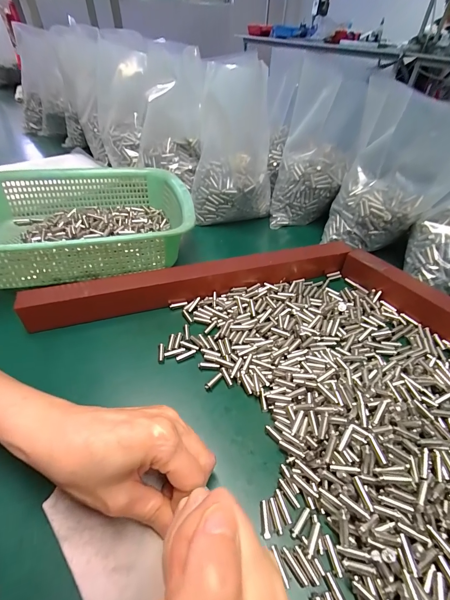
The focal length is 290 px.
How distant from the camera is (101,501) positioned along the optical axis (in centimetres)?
17.2

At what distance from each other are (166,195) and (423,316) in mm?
404

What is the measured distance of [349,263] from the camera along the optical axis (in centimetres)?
38.8

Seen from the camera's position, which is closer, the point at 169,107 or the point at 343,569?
the point at 343,569

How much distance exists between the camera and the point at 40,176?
1.448ft

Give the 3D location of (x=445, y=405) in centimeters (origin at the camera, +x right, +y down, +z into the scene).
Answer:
(19.5, 9.3, 26.0)

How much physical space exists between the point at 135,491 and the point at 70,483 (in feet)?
0.12

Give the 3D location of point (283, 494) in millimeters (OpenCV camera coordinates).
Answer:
(42, 141, 213)

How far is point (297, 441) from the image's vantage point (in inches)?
9.30

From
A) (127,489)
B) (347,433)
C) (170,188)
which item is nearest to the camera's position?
(127,489)

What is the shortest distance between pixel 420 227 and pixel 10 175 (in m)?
0.57

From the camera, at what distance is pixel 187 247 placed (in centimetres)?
52.2

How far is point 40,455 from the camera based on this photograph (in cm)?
17.2

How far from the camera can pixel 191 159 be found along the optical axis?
51.1cm

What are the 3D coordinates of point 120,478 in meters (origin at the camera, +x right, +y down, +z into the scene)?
(-0.062, 0.105, 0.174)

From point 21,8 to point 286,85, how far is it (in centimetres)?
133.3

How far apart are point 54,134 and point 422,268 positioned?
35.77 inches

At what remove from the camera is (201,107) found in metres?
0.47

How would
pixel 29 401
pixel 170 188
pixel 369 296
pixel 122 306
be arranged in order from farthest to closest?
pixel 170 188 → pixel 369 296 → pixel 122 306 → pixel 29 401

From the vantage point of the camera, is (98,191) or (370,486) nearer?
(370,486)

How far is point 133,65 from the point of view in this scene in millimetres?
549

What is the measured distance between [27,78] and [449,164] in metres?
0.93

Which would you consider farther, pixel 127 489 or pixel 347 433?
pixel 347 433
